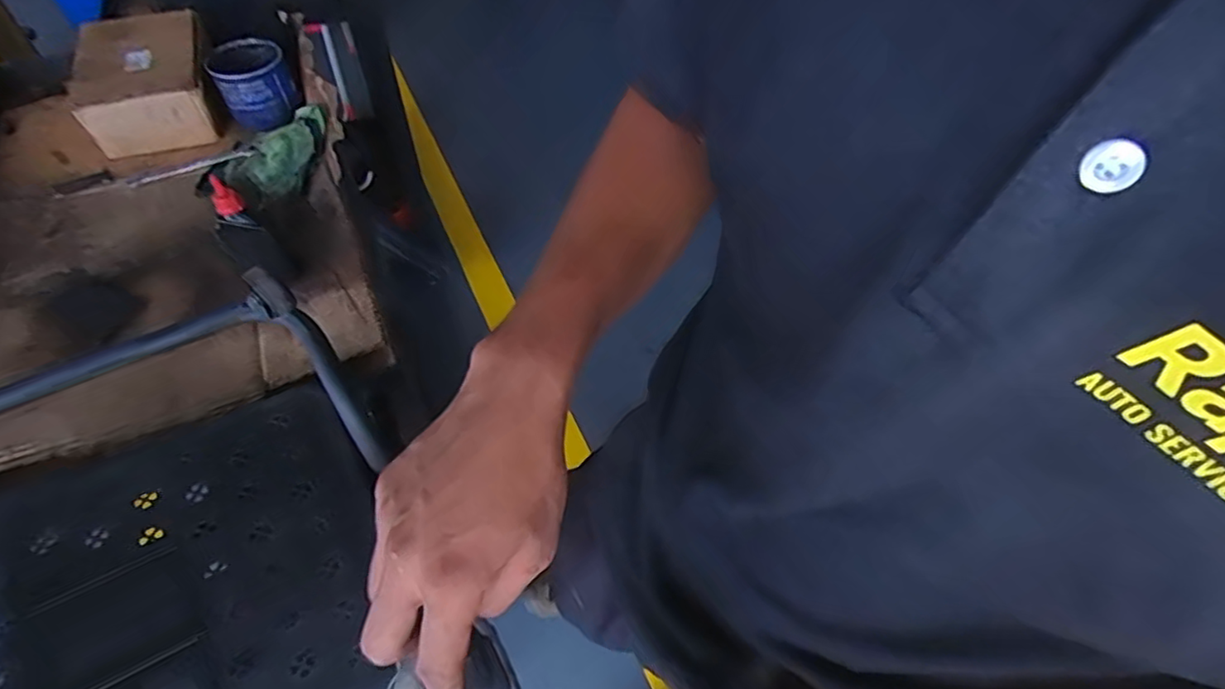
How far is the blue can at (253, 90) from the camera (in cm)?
88.3
